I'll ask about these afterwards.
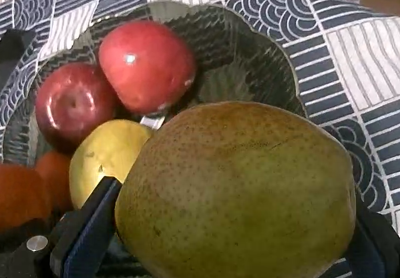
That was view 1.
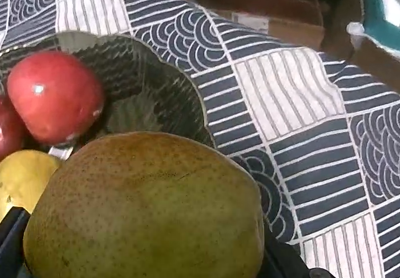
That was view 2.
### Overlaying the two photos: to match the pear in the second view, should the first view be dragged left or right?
left

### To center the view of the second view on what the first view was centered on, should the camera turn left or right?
left

